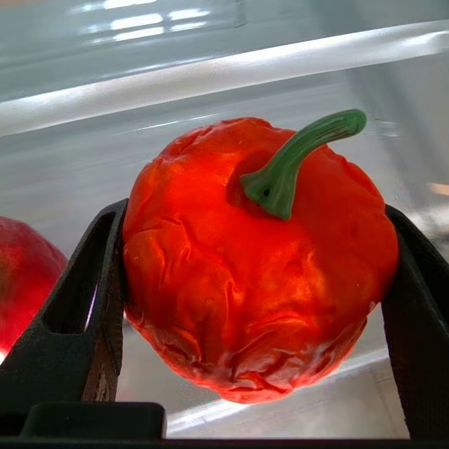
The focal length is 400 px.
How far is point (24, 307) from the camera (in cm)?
14.3
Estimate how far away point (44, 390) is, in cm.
6.5
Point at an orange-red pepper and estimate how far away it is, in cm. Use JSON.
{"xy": [261, 250], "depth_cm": 8.2}
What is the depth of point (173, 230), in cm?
8.6
